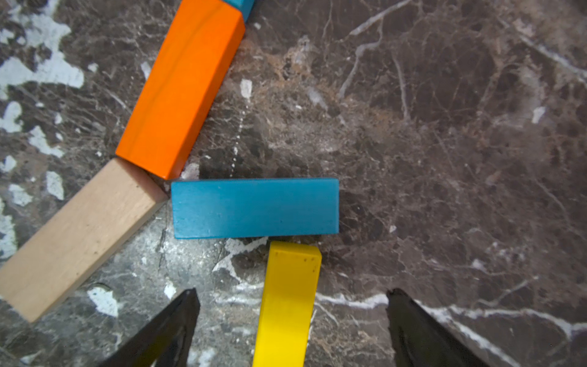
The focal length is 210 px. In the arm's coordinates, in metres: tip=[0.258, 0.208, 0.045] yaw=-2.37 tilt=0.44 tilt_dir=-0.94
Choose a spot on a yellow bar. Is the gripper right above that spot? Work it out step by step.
Yellow bar: at (287, 302)
Going straight down, the gripper lands at: (290, 279)
Error right in the image ≈ -0.001 m
Error up in the image ≈ -0.013 m
Image right, in the arm's axes = (cos(yaw), sin(yaw)) = (cos(-2.37), sin(-2.37)) = (-0.717, -0.697)
Image up, in the arm's axes = (-sin(yaw), cos(yaw)) = (0.697, -0.717)
Move = error right × image right + error up × image up = -0.001 × (-0.717, -0.697) + (-0.013) × (0.697, -0.717) = (-0.008, 0.010) m
New position = tip + move = (0.258, 0.208) + (-0.008, 0.010) = (0.250, 0.218) m
Length of the move = √((-0.008)² + 0.010²) = 0.013 m
Lined up (within 0.02 m)? 0.013 < 0.02, so yes
